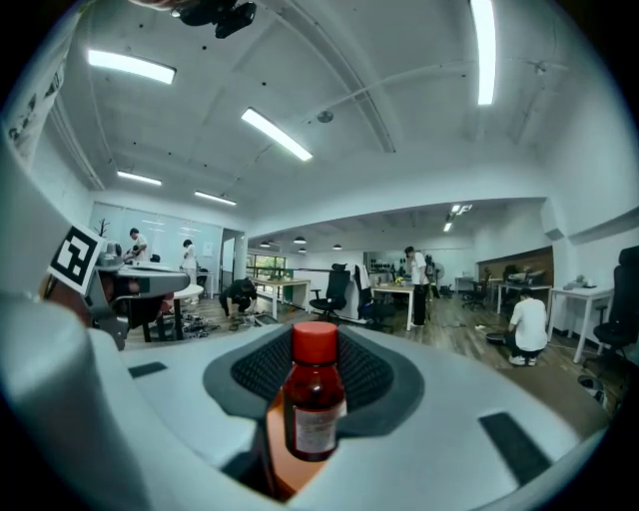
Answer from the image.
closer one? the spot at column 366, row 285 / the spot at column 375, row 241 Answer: spot at column 366, row 285
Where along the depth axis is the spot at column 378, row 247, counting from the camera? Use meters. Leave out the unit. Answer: 5.15
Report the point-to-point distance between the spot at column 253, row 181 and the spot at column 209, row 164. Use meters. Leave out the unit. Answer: 1.38
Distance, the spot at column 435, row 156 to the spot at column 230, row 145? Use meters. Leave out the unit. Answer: 4.24
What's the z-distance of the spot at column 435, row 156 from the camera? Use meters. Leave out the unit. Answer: 2.00
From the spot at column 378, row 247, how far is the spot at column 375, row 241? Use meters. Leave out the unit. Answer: 0.24
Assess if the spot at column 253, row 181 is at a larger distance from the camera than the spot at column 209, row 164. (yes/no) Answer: Yes.
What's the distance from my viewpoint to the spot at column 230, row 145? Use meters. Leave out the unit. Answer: 2.73
